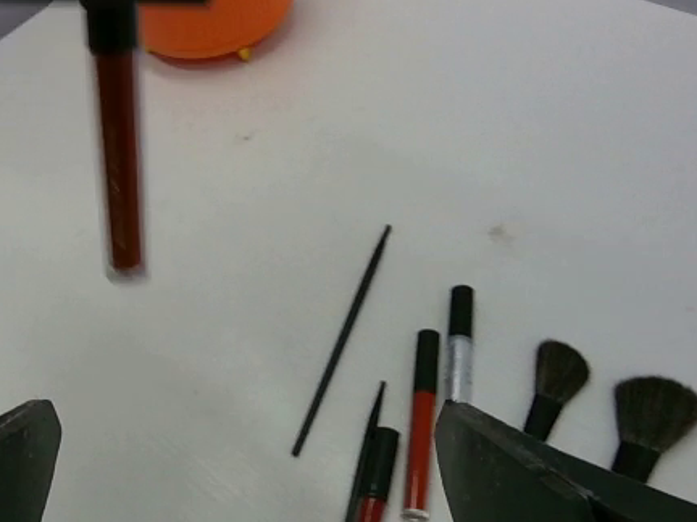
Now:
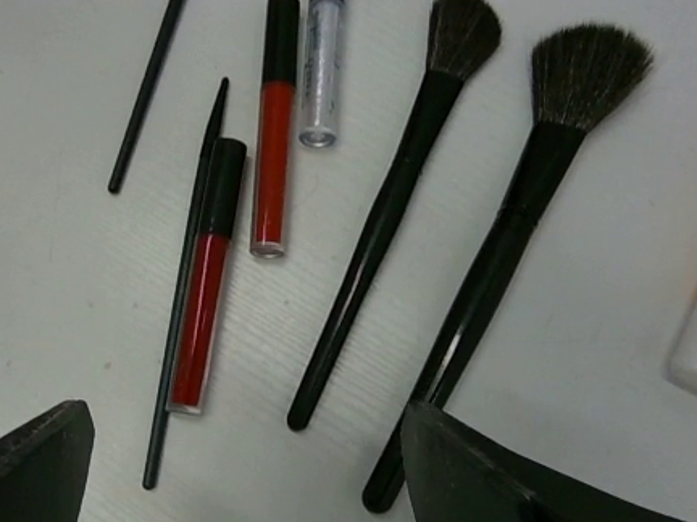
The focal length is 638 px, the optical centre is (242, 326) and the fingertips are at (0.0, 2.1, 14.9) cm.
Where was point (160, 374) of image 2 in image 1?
out of view
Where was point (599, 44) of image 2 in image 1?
[665, 391]
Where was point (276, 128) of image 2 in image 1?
[422, 423]
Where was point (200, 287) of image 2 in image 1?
out of view
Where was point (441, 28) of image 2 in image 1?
[545, 365]
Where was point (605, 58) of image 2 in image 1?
[671, 401]
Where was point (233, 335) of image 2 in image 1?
out of view
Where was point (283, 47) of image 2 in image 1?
[427, 365]
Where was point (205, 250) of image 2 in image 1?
[367, 509]
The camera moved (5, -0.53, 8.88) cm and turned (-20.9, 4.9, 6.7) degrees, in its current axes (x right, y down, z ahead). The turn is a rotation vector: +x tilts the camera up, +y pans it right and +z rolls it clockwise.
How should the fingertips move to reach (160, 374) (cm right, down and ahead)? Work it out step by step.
Match in image 1: out of view, so can't triangulate
Depth ≈ 23.5 cm
Right of the camera = (x - centre x) * depth / focal length = (160 - 242) * 23.5 / 638 = -3.0 cm
Down from the camera = (y - centre y) * depth / focal length = (374 - 326) * 23.5 / 638 = 1.8 cm
From the fingertips = (right, down, depth) - fingertips = (-3.0, 1.8, 23.5) - (0.0, 2.1, 14.9) = (-3.0, -0.3, 8.6) cm
Between the fingers? no
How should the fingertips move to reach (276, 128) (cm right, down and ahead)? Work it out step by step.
Match in image 1: (422, 423)
Lens distortion: small
Corrected for the turn = (422, 423) rotated by (20.9, -4.9, -6.7) degrees = (363, 170)
Shift in x = 363 - 276 = 87 px
Pixels from centre = 363 - 242 = 121 px
Depth = (focal length * move right - pixels from centre * move ahead) / shift = (638 * 5 - 121 * 8.88) / 87 = (3190 - 1074.48) / 87 = 2115.52 / 87 = 24.3 cm
Right of the camera = (x - centre x) * depth / focal length = (276 - 242) * 24.3 / 638 = 1.3 cm
Down from the camera = (y - centre y) * depth / focal length = (128 - 326) * 24.3 / 638 = -7.5 cm
From the fingertips = (right, down, depth) - fingertips = (1.3, -7.5, 24.3) - (0.0, 2.1, 14.9) = (1.3, -9.6, 9.4) cm
Between the fingers? no
